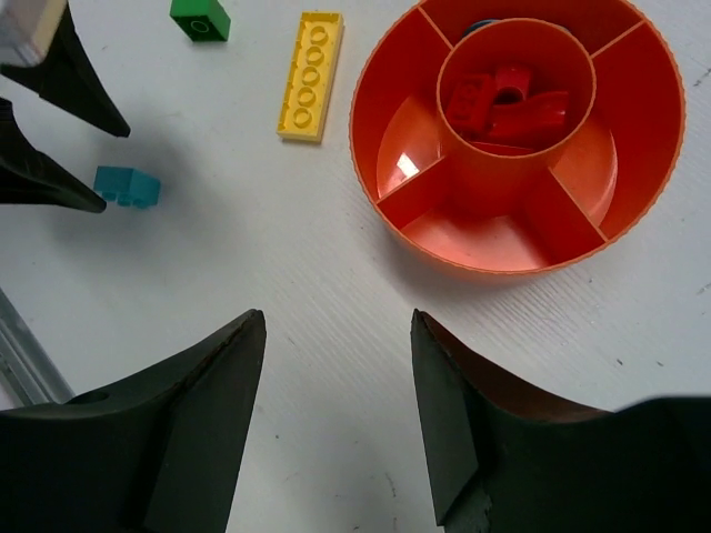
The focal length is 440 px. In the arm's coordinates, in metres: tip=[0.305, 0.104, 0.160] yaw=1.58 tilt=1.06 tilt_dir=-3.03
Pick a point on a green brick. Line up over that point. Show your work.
Green brick: at (203, 19)
Going straight down, the gripper lands at: (386, 333)
Error right in the image ≈ -0.134 m
Error up in the image ≈ 0.232 m
Image right, in the arm's axes = (cos(yaw), sin(yaw)) = (cos(1.58), sin(1.58)) = (-0.009, 1.000)
Image up, in the arm's axes = (-sin(yaw), cos(yaw)) = (-1.000, -0.009)
Move = error right × image right + error up × image up = -0.134 × (-0.009, 1.000) + 0.232 × (-1.000, -0.009) = (-0.231, -0.136) m
New position = tip + move = (0.305, 0.104) + (-0.231, -0.136) = (0.074, -0.032) m
Distance to move = √((-0.231)² + (-0.136)²) = 0.268 m
Lined up to begin with (within 0.02 m)? 0.268 ≥ 0.02, so no
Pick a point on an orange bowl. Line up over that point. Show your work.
Orange bowl: at (487, 210)
Going straight down, the gripper lands at: (386, 333)
Error right in the image ≈ 0.064 m
Error up in the image ≈ 0.069 m
Image right, in the arm's axes = (cos(yaw), sin(yaw)) = (cos(1.58), sin(1.58)) = (-0.009, 1.000)
Image up, in the arm's axes = (-sin(yaw), cos(yaw)) = (-1.000, -0.009)
Move = error right × image right + error up × image up = 0.064 × (-0.009, 1.000) + 0.069 × (-1.000, -0.009) = (-0.070, 0.063) m
New position = tip + move = (0.305, 0.104) + (-0.070, 0.063) = (0.235, 0.167) m
Distance to move = √((-0.070)² + 0.063²) = 0.094 m
Lined up to begin with (within 0.02 m)? 0.094 ≥ 0.02, so no
